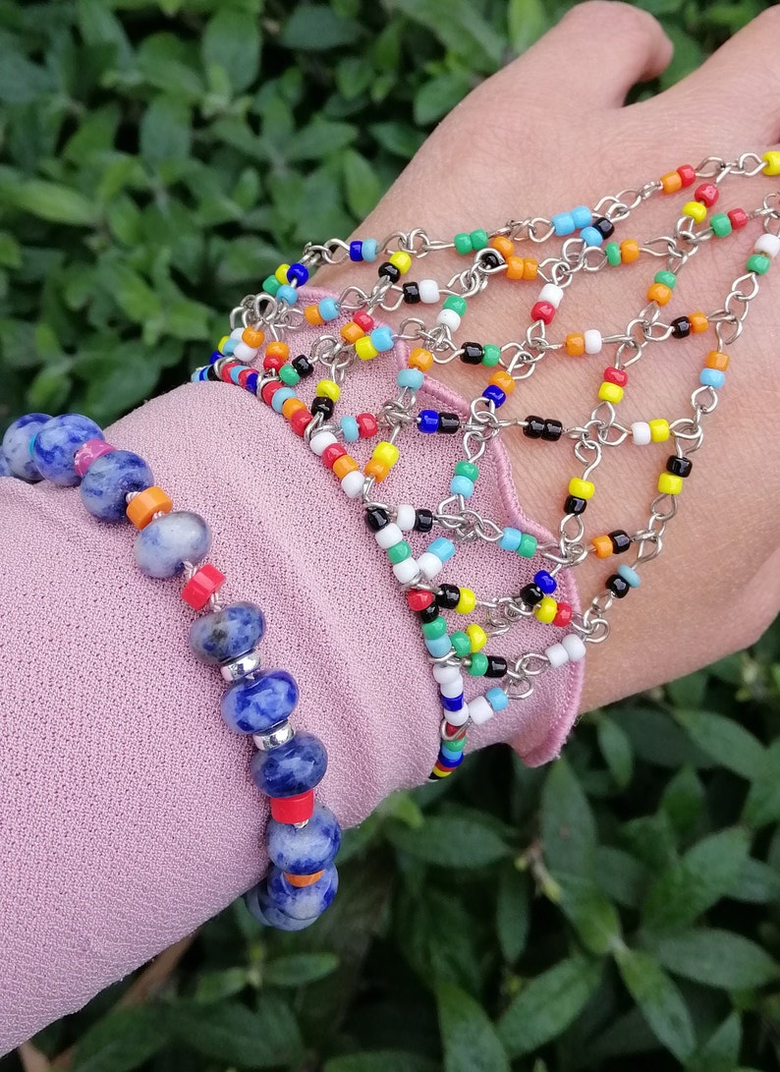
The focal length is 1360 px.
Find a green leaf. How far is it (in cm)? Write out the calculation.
Location: (658, 1000)
Endpoints: (624, 945), (690, 1053)
Size in the image = √((690 − 624)² + (1053 − 945)²) = 127 px
Real size ≈ 2.6 cm
Depth = focal length × real size ÷ size in the image = 1360 × 2.6 ÷ 127 = 27.8 cm
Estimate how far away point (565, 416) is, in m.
0.246
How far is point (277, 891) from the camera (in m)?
0.223
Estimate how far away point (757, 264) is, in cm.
25.1
